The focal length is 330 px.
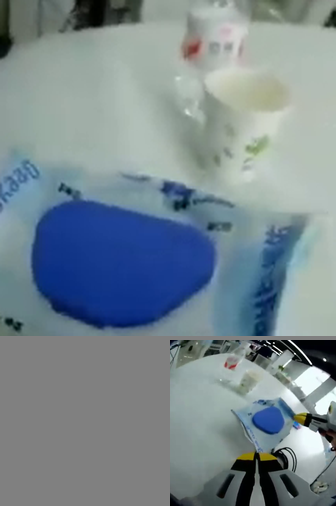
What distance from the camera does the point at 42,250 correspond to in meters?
0.18

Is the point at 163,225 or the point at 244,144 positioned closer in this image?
the point at 163,225

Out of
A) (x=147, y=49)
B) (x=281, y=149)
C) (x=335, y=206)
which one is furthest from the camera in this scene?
(x=147, y=49)

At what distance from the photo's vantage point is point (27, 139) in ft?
1.06

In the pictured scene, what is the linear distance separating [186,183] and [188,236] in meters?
0.11

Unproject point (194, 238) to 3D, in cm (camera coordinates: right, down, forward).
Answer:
(1.4, 3.8, 17.9)

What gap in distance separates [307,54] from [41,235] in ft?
1.76

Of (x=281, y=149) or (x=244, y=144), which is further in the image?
(x=281, y=149)

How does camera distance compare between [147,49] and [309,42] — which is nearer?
[147,49]

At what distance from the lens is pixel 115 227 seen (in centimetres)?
19.0

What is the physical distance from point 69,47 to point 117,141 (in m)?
0.26

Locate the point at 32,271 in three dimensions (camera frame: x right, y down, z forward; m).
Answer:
(-0.084, 0.056, 0.180)

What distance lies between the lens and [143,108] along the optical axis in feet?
1.20

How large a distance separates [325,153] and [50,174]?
0.891ft

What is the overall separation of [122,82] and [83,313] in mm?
310

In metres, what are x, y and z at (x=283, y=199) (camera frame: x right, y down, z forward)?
(0.100, 0.027, 0.275)

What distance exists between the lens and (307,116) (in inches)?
14.88

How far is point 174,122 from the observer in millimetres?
349

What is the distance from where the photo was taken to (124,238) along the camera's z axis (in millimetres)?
183

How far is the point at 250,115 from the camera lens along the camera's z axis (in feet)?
0.77

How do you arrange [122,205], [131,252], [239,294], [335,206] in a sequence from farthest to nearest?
[335,206], [122,205], [131,252], [239,294]

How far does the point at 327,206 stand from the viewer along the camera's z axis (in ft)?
0.88

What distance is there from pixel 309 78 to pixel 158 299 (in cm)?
42.7
